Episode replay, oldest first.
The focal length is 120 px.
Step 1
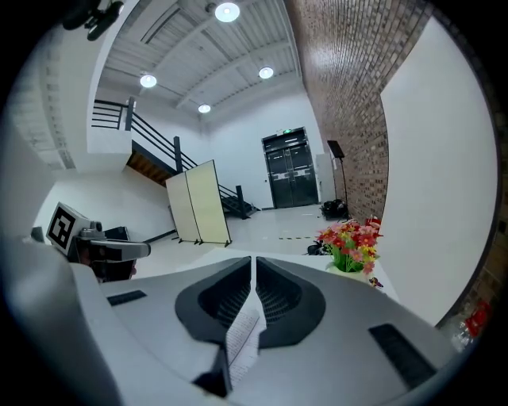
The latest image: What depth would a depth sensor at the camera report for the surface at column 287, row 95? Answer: 4.23 metres.
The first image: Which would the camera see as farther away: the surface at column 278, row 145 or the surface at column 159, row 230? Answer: The surface at column 278, row 145.
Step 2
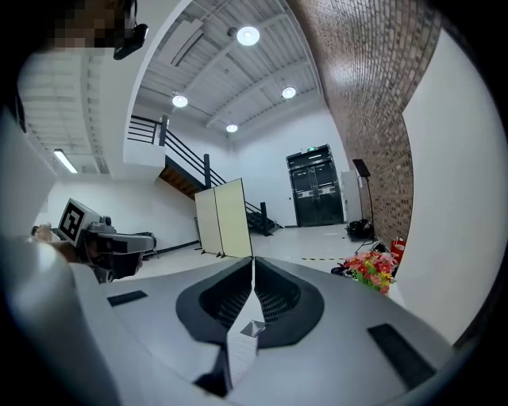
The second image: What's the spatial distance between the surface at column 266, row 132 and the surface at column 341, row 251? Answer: 5.99 metres.
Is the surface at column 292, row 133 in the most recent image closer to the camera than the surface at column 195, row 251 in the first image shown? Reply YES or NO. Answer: NO.
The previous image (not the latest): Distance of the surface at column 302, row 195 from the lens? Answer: 4.90 metres.
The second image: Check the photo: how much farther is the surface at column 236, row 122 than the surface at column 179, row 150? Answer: 1.96 metres.
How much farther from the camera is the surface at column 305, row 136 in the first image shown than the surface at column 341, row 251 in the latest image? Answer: 2.35 metres.
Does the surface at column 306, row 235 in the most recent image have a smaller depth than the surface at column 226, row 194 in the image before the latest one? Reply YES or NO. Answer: YES.
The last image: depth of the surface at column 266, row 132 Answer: 5.72 metres.
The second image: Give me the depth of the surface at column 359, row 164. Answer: 1.82 metres.
